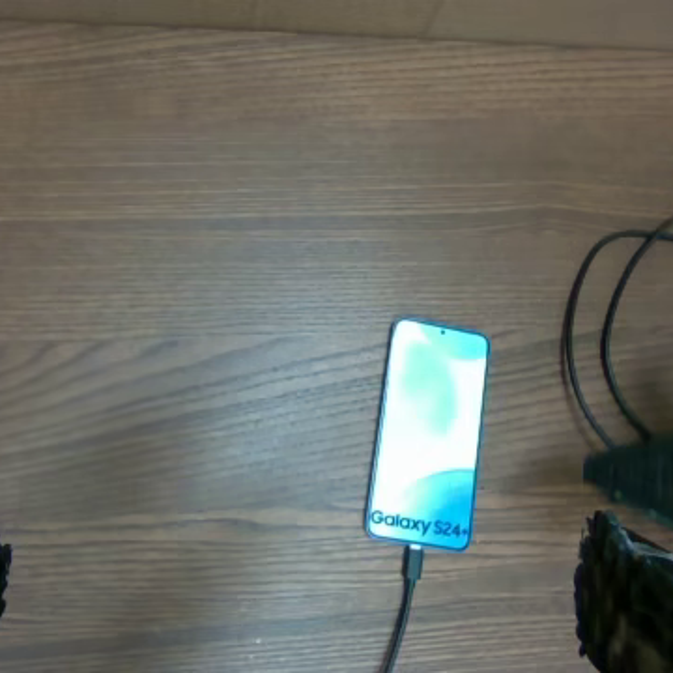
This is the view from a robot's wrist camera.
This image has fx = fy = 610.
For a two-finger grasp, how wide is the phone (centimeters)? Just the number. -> 7.6
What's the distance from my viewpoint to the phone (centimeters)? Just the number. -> 44.1
